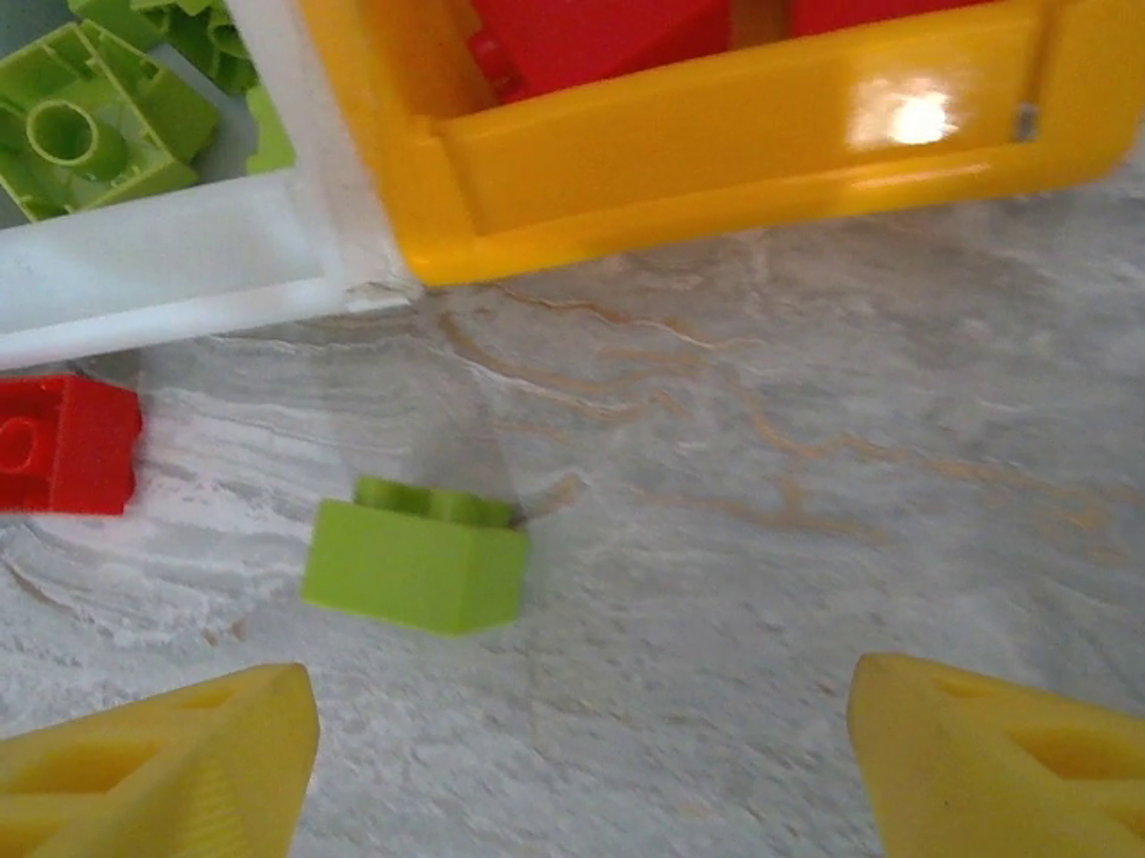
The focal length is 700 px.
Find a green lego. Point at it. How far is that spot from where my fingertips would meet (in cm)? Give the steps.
Where the fingertips would meet: pixel (582, 694), depth ~ 9.3 cm
Green lego: pixel (417, 558), depth ~ 12.1 cm
Forward = object depth - fingertip depth = 12.1 - 9.3 = 2.8 cm
Right of the fingertips ~ -2.8 cm
Down from the fingertips ~ -1.3 cm
Straight-line distance = sqrt(forward**2 + right**2 + down**2) = sqrt(2.8**2 + (-2.8)**2 + (-1.3)**2) = 4.2 cm
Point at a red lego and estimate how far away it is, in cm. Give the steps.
Position in the image: (63, 444)
Edge pixels: (71, 374), (71, 513)
Size in pixels = 513 - 374 = 139 px
Real size ~ 3.2 cm
Depth = focal length * real size / size in pixels = 700 * 3.2 / 139 = 16.1 cm
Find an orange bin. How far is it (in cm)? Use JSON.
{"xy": [716, 126], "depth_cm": 10.8}
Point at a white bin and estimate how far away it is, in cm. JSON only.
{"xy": [161, 295], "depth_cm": 14.0}
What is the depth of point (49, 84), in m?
0.15
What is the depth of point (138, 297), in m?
0.14
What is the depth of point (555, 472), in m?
0.15
